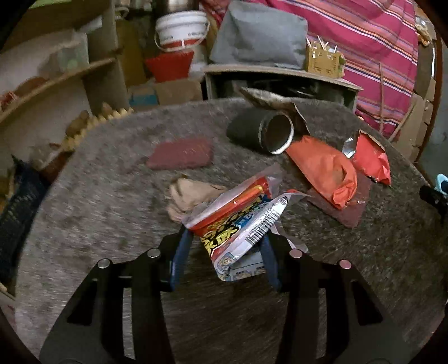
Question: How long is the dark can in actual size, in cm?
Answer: 9.4 centimetres

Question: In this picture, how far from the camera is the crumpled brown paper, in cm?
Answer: 14.6 centimetres

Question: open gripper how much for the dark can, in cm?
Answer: 5.9 centimetres

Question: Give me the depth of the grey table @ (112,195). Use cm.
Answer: 18.8 centimetres

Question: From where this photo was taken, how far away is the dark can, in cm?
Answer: 20.3 centimetres

